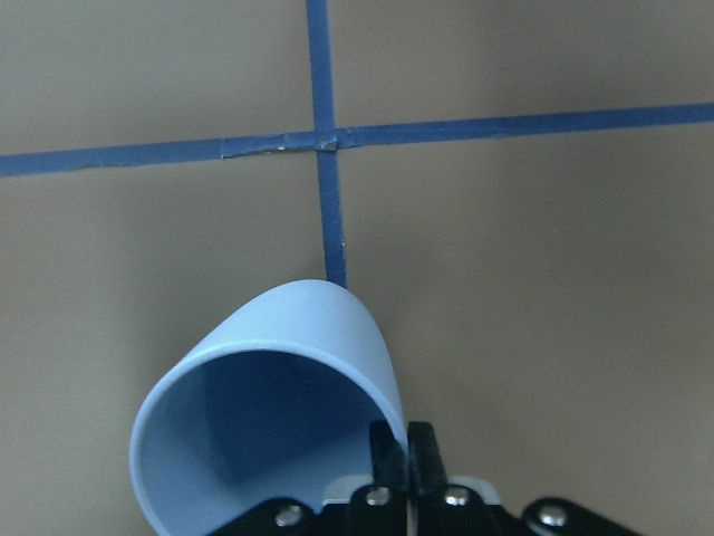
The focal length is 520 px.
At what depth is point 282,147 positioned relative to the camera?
25.4 centimetres

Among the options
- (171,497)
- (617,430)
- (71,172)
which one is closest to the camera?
(171,497)

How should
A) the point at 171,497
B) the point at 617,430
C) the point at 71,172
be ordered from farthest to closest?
1. the point at 617,430
2. the point at 71,172
3. the point at 171,497

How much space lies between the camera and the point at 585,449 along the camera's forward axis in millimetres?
279

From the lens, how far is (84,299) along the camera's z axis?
0.251 metres

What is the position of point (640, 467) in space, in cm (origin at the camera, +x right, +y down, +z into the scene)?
(14.9, 10.8, 28.2)

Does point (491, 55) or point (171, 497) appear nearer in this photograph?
point (171, 497)

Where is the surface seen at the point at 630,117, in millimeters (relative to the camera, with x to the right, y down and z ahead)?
(135, -77, 267)

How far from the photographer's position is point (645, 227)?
0.272 m

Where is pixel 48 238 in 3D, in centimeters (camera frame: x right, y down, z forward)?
(-15.1, -1.4, 24.7)

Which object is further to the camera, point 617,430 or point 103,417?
point 617,430

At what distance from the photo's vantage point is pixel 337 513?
11.6 cm

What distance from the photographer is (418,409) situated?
0.269 meters

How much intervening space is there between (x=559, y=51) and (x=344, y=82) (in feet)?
0.358

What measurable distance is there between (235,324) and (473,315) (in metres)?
0.137

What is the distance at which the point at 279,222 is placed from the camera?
25.6cm

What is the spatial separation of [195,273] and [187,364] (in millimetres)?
114

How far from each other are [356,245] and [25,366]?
0.171 m

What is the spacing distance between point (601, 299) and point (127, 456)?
0.254m

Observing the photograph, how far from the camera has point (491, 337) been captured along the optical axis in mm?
270

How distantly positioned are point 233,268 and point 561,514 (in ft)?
0.620

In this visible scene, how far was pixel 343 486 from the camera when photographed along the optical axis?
0.127 m
